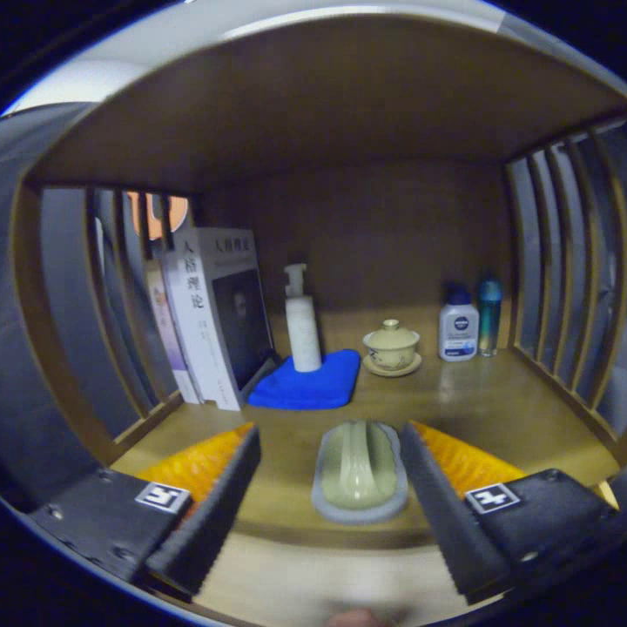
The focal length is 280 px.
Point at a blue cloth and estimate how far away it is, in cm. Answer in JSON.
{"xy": [288, 390], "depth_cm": 35.3}
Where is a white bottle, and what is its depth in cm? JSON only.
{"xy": [300, 303], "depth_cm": 41.6}
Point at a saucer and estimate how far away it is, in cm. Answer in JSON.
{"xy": [369, 362], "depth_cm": 42.4}
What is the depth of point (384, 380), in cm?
39.6
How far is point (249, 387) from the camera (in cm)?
37.4
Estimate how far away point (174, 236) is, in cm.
28.2
